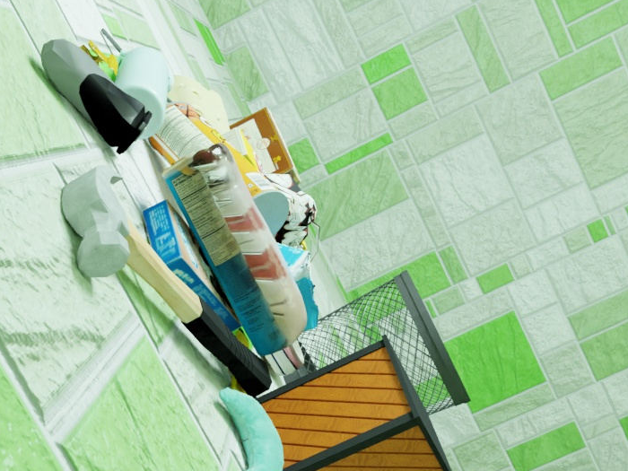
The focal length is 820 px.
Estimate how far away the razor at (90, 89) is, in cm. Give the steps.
Edge pixels: (44, 44), (139, 137)
Physical size across the view: about 13.3 cm
Size in pixels = sqrt((139 - 44)^2 + (137 - 44)^2) = 133 px
Depth = focal length * physical size / size in pixels = 820 * 13.3 / 133 = 82.0 cm
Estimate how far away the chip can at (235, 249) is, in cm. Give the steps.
Edge pixels: (191, 155), (288, 346)
Physical size across the view: about 23.4 cm
Size in pixels = sqrt((288 - 191)^2 + (346 - 155)^2) = 214 px
Depth = focal length * physical size / size in pixels = 820 * 23.4 / 214 = 89.7 cm
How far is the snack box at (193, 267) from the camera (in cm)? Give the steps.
Edge pixels: (156, 204), (232, 331)
Physical size across the view: about 16.3 cm
Size in pixels = sqrt((232 - 156)^2 + (331 - 204)^2) = 148 px
Depth = focal length * physical size / size in pixels = 820 * 16.3 / 148 = 90.3 cm
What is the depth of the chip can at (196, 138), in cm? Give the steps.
Edge pixels: (163, 125), (288, 212)
Physical size across the view: about 18.8 cm
Size in pixels = sqrt((288 - 163)^2 + (212 - 125)^2) = 152 px
Depth = focal length * physical size / size in pixels = 820 * 18.8 / 152 = 101.4 cm
